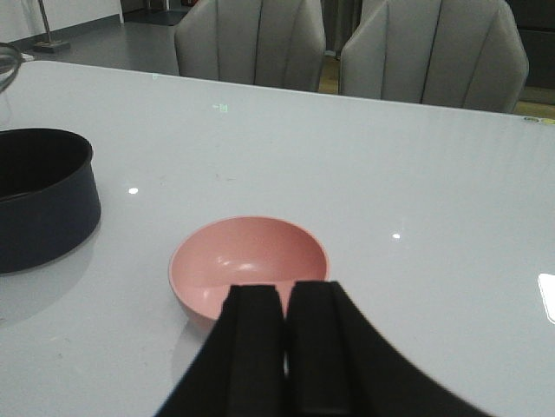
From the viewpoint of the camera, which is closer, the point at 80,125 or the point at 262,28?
the point at 80,125

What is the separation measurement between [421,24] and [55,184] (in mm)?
1082

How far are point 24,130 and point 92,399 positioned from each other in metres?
0.332

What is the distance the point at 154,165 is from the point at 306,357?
0.562m

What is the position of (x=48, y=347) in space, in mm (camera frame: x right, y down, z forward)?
(-185, 122, 352)

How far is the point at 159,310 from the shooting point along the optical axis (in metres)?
0.386

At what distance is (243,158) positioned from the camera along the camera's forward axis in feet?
2.095

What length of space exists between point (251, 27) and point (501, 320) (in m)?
1.185

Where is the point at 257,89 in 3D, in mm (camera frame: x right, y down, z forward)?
(-36, -229, 898)

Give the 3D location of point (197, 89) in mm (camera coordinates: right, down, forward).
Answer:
(-163, -227, 893)

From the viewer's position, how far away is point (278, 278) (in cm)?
40.3

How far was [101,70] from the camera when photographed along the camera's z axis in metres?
0.988

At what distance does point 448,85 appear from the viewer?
1177mm

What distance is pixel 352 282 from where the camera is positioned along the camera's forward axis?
16.49 inches

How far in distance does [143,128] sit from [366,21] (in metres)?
0.739

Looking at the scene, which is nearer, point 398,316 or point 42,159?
point 398,316

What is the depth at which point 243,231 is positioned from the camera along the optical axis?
0.406m

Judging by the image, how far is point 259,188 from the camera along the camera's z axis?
565mm

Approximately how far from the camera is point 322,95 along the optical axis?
873 mm

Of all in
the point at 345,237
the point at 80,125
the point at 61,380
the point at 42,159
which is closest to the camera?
the point at 61,380

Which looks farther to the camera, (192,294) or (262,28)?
(262,28)

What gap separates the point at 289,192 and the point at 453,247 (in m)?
0.207

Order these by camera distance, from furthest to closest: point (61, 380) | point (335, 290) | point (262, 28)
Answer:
point (262, 28) > point (61, 380) > point (335, 290)
